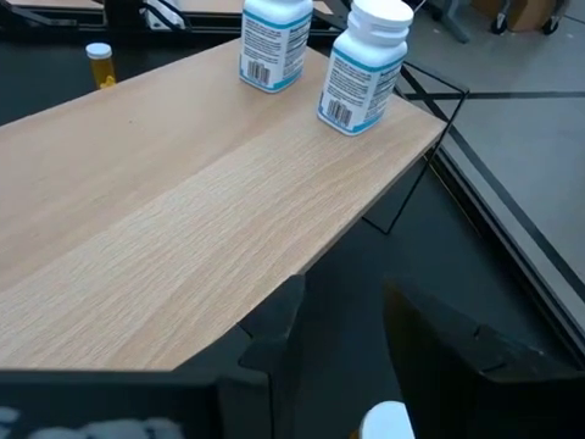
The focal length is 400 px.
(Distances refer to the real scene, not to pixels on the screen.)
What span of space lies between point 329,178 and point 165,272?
122 millimetres

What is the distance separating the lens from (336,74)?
265mm

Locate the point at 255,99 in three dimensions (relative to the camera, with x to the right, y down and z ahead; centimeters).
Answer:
(-2.9, -9.3, 30.8)

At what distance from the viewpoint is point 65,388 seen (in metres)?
0.036

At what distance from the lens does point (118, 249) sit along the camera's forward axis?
20.6 centimetres

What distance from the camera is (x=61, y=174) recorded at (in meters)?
0.232

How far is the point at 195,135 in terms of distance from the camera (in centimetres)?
27.1

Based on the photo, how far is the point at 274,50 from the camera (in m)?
0.284

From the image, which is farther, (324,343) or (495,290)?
(495,290)

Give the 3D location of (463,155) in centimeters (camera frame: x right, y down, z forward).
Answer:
(85.9, -32.1, 195.1)

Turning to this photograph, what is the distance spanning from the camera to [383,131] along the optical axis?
12.08 inches

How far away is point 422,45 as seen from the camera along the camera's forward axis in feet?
8.824

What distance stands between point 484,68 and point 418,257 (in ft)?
8.878

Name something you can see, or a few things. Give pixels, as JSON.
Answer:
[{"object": "white-capped bottle", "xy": [384, 422]}]

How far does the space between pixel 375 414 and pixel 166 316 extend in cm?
15.1

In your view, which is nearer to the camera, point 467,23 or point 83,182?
point 83,182

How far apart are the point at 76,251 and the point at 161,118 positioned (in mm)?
116

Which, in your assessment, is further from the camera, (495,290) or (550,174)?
(550,174)
